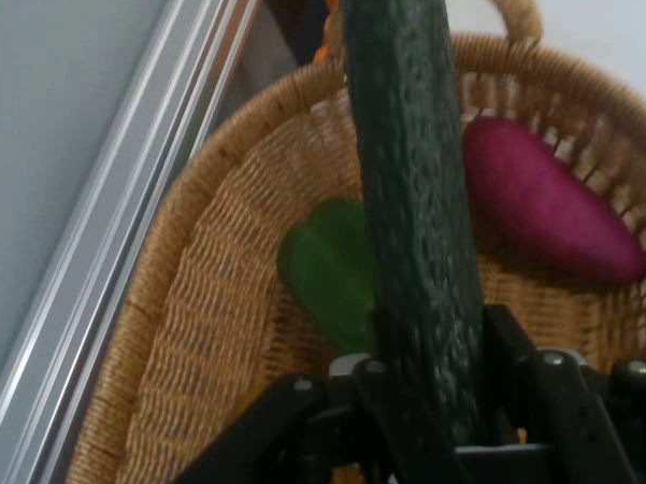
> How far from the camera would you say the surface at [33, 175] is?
38.5 cm
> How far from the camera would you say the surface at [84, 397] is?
36.3 cm
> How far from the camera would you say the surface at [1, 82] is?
35.3 cm
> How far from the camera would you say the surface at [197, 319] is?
34.3 cm
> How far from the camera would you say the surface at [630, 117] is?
29.9 cm
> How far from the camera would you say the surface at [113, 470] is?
29.7 cm
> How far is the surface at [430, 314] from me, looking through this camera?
15.2 cm
